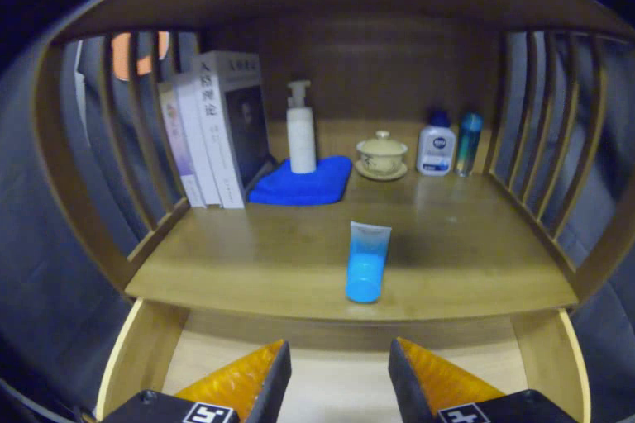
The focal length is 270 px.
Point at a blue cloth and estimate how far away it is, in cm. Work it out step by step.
Position in the image: (284, 187)
Endpoints: (256, 185), (347, 179)
Apparent span = sqrt((347 - 256)^2 + (185 - 179)^2) = 91 px
Real span ≈ 13.9 cm
Depth = focal length * real span / apparent span = 270 * 13.9 / 91 = 41.2 cm
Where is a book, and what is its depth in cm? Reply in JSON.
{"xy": [226, 69], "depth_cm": 24.2}
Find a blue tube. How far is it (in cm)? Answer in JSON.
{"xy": [369, 272], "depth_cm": 22.4}
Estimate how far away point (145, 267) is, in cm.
26.3
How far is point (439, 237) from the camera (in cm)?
30.7
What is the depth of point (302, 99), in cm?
36.9
